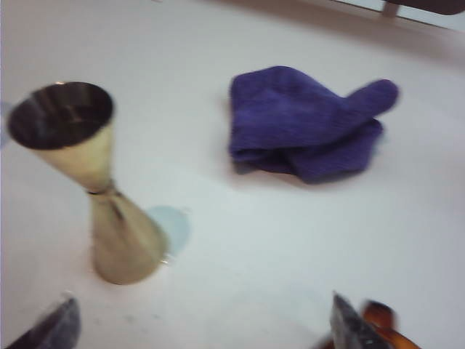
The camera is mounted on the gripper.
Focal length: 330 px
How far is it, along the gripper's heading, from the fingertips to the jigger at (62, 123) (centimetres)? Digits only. 7.8
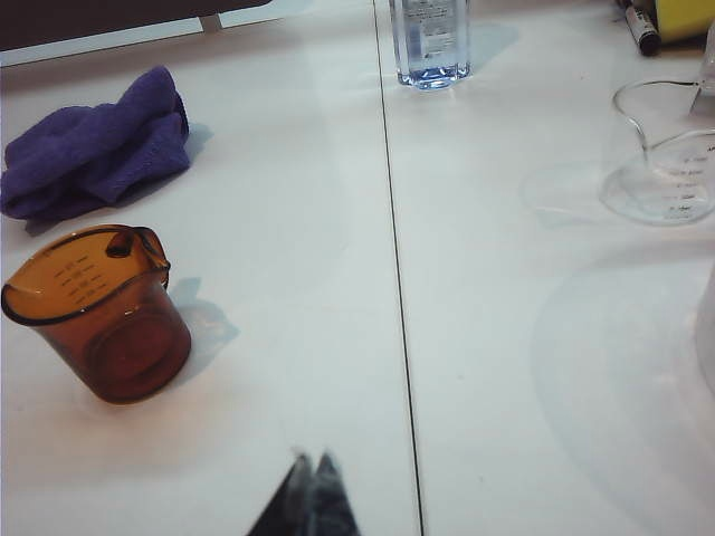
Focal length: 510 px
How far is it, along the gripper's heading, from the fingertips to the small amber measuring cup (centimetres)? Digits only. 13.2
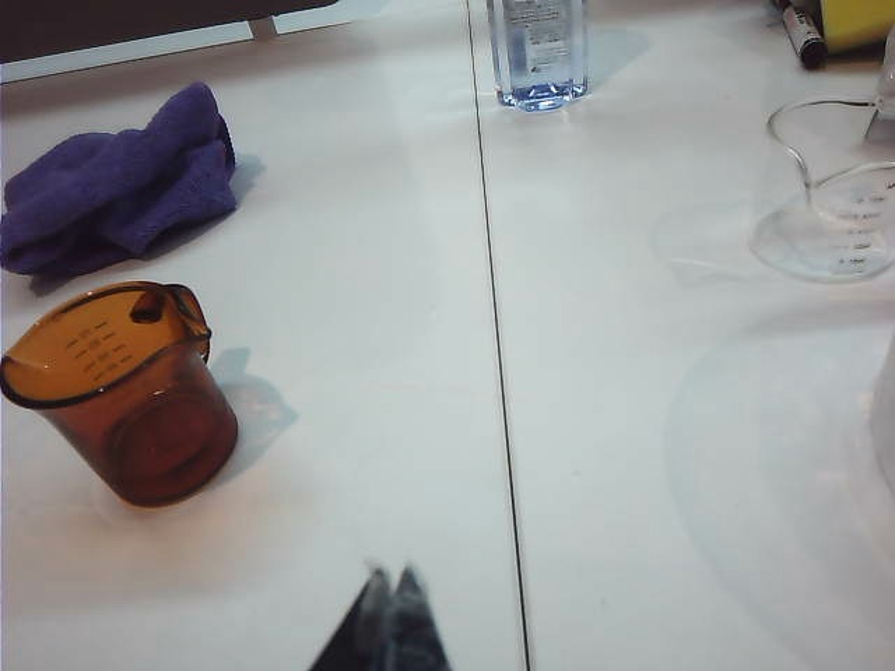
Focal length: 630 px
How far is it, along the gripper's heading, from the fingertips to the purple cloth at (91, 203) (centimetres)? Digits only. 25.7
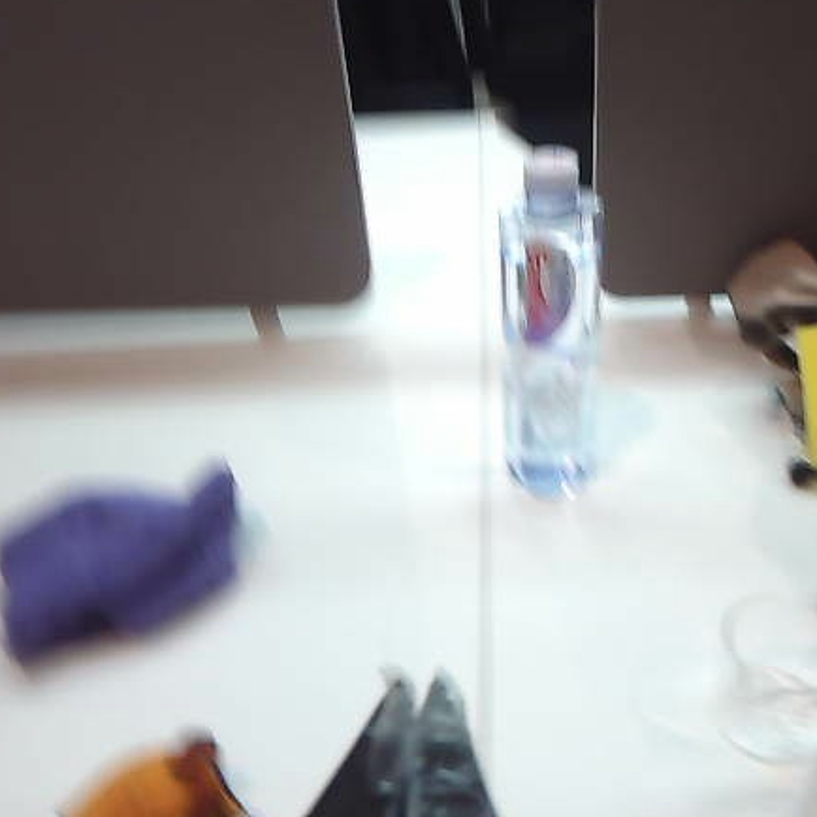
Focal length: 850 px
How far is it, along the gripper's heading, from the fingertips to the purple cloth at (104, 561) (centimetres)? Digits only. 28.1
